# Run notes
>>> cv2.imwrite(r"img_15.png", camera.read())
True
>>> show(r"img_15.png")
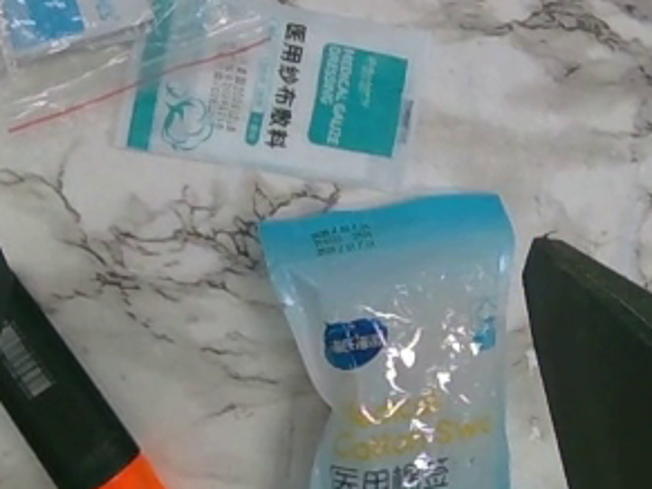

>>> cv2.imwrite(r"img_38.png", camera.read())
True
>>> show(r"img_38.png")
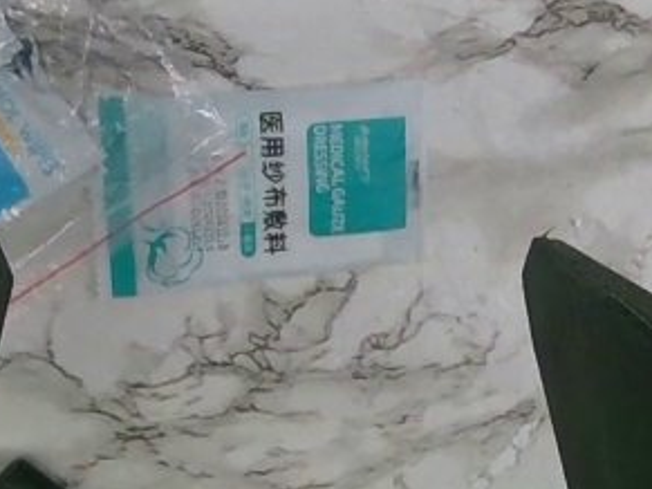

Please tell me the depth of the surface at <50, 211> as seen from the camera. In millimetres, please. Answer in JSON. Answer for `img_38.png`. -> {"result_mm": 249}
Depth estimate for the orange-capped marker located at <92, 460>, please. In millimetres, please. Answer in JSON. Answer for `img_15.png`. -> {"result_mm": 283}
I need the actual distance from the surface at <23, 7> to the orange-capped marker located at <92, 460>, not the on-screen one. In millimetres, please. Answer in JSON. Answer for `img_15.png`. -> {"result_mm": 144}
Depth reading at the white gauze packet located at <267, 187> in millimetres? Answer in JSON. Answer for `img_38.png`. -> {"result_mm": 267}
